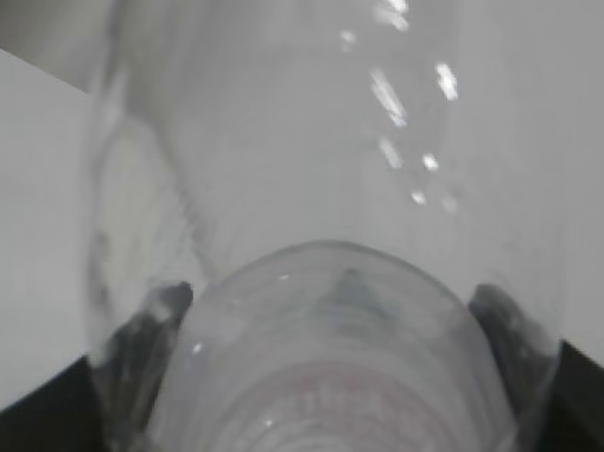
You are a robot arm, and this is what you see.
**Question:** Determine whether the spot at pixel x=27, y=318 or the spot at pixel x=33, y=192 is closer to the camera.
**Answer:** The spot at pixel x=27, y=318.

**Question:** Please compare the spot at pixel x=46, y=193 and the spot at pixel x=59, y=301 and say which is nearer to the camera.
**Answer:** The spot at pixel x=59, y=301.

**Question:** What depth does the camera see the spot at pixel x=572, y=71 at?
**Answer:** 15.9 inches.

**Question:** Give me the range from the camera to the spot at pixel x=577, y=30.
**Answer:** 15.6 inches.

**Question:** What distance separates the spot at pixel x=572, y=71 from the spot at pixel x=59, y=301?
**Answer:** 18.7 inches.

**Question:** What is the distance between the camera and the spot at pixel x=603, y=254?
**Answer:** 16.6 inches.

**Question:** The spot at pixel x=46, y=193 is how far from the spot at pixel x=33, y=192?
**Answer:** 0.7 inches.

